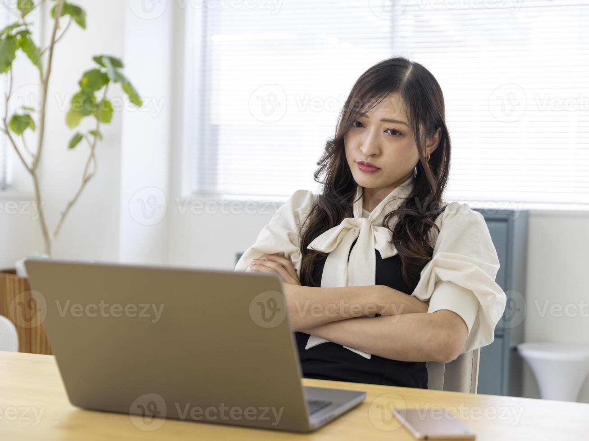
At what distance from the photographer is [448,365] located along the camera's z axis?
62.2 inches

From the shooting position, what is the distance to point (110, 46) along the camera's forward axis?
3.96m

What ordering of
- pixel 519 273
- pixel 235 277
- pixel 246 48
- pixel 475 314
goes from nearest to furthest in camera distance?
1. pixel 235 277
2. pixel 475 314
3. pixel 519 273
4. pixel 246 48

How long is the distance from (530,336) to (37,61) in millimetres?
2975

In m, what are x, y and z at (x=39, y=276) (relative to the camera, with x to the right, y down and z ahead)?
(-0.34, 0.07, 0.91)

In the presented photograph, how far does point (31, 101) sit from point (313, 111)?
1678 millimetres

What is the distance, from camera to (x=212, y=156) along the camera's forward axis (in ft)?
14.5

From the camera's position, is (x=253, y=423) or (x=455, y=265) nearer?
(x=253, y=423)

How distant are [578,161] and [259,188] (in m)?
1.86

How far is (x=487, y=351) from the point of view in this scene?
10.9 ft

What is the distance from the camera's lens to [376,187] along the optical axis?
6.08 ft

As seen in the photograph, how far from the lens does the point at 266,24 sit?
427 centimetres

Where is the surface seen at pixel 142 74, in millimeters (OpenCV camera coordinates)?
(-912, -879, 4100)

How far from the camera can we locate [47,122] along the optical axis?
4.07 meters

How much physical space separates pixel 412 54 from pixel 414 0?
1.01 feet

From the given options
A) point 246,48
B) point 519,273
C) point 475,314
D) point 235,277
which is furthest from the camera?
point 246,48

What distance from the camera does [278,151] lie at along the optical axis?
4270 millimetres

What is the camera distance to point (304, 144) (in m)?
4.22

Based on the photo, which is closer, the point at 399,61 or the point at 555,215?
the point at 399,61

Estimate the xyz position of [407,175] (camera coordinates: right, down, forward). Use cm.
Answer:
(30, -12, 184)

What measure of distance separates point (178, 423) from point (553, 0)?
350 cm

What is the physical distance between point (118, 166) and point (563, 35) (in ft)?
8.50

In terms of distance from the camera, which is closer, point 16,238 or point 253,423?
point 253,423
